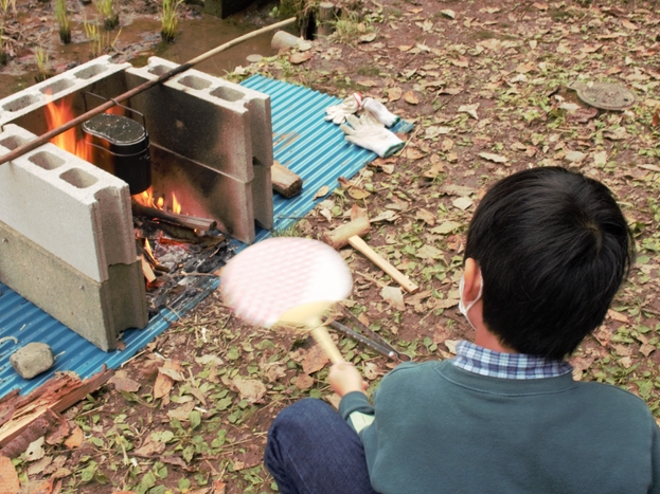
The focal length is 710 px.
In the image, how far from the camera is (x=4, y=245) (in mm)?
4489

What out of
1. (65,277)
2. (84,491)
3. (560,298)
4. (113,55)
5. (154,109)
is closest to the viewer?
(560,298)

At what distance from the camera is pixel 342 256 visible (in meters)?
4.91

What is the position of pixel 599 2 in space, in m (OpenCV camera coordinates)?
(3.15, -2.87, 8.44)

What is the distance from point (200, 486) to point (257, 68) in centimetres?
487

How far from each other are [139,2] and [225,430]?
894cm

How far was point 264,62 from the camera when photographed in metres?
7.43

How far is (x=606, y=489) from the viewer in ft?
6.10

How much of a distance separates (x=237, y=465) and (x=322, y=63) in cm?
483

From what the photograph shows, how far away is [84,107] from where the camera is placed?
4830mm

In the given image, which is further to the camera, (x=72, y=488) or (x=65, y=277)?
(x=65, y=277)

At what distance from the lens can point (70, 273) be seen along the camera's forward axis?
4.12 meters

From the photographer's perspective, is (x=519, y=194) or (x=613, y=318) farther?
(x=613, y=318)

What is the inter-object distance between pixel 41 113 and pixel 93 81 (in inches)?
18.1

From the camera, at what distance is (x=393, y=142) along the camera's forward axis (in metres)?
5.97

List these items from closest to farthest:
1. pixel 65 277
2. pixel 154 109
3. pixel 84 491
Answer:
1. pixel 84 491
2. pixel 65 277
3. pixel 154 109

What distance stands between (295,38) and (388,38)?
4.25ft

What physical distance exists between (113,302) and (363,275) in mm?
1608

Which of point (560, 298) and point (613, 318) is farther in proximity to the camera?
point (613, 318)

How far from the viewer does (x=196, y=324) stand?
443 centimetres

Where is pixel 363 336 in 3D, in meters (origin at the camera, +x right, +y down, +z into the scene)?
(0.20, 0.53, 4.22)

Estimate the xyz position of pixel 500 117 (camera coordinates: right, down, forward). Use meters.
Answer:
(1.51, -1.15, 6.38)

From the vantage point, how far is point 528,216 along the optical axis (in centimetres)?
194
